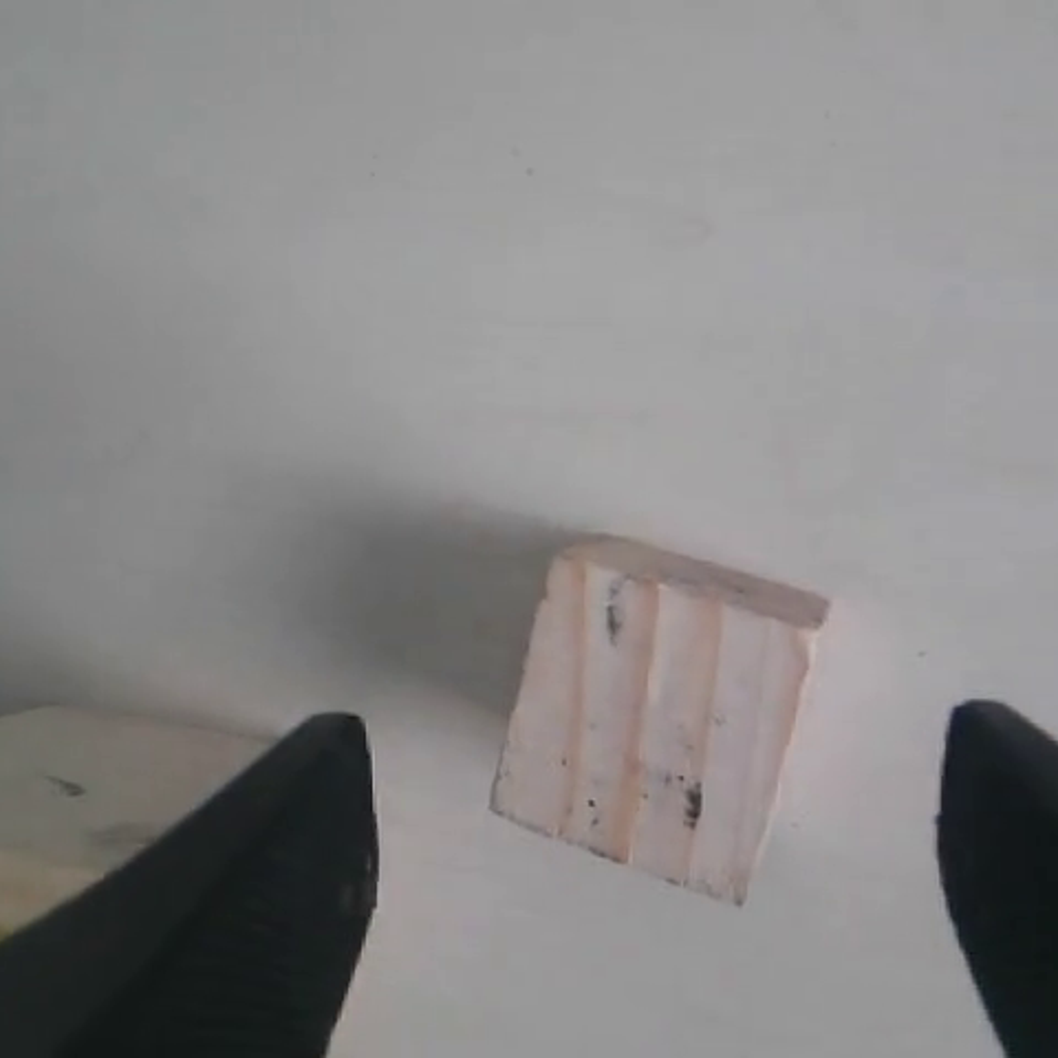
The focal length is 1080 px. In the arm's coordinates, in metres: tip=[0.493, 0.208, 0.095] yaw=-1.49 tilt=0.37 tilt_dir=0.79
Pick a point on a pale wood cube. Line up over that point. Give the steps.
Pale wood cube: at (651, 732)
Where the gripper would land: (742, 653)
Error right in the picture ≈ -0.015 m
Error up in the picture ≈ -0.015 m
Picture right, in the arm's axes = (cos(yaw), sin(yaw)) = (cos(-1.49), sin(-1.49)) = (0.081, -0.997)
Picture up, in the arm's axes = (-sin(yaw), cos(yaw)) = (0.997, 0.081)
Move = error right × picture right + error up × picture up = -0.015 × (0.081, -0.997) + (-0.015) × (0.997, 0.081) = (-0.016, 0.014) m
Goal = tip + move = (0.493, 0.208) + (-0.016, 0.014) = (0.477, 0.222) m
Length of the move = √((-0.016)² + 0.014²) = 0.021 m
Lined up already (within 0.02 m)? 0.021 ≥ 0.02, so no
